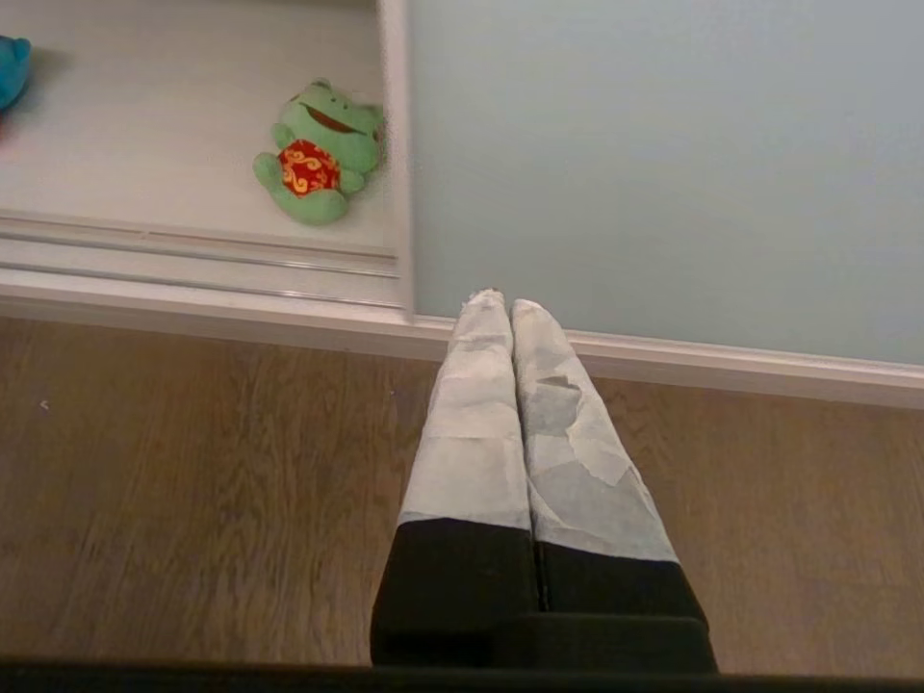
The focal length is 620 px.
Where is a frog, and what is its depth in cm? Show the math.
Location: (322, 165)
Edges: (289, 214), (350, 98)
Apparent size = √((350 − 289)² + (214 − 98)²) = 131 px
Actual size ≈ 16.1 cm
Depth = focal length × actual size ÷ apparent size = 620 × 16.1 ÷ 131 = 76.2 cm
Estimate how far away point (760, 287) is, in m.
0.59
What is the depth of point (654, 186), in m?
0.49
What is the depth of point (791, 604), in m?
0.67
